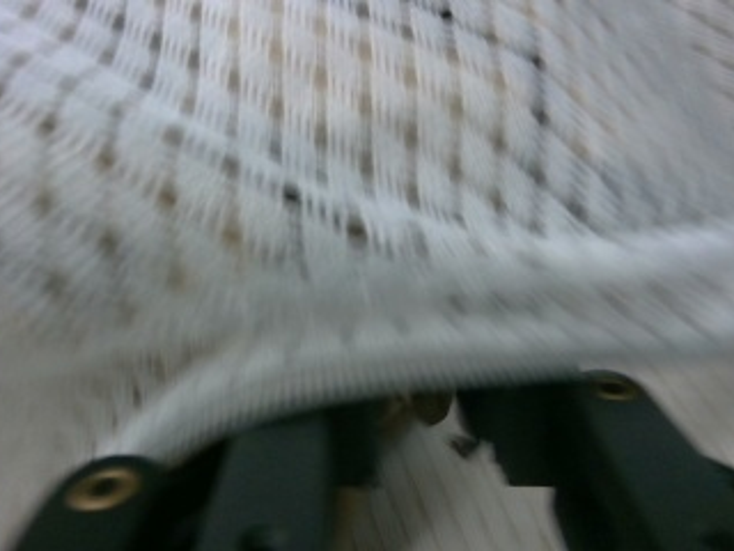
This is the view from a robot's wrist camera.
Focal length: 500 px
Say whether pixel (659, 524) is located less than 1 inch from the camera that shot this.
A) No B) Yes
A
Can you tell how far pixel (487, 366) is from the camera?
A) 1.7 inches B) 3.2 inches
B
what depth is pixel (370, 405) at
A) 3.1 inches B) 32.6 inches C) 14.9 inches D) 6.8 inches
A
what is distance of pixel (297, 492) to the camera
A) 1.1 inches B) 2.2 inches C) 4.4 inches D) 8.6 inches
B
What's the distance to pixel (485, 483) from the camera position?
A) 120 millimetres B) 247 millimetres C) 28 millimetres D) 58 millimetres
A
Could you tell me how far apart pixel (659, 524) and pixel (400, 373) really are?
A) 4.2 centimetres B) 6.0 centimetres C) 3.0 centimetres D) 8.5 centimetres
A
